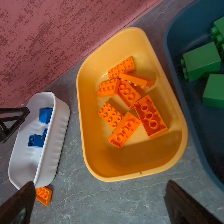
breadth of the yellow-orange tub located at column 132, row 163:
16 centimeters
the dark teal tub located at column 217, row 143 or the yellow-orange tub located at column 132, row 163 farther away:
The yellow-orange tub
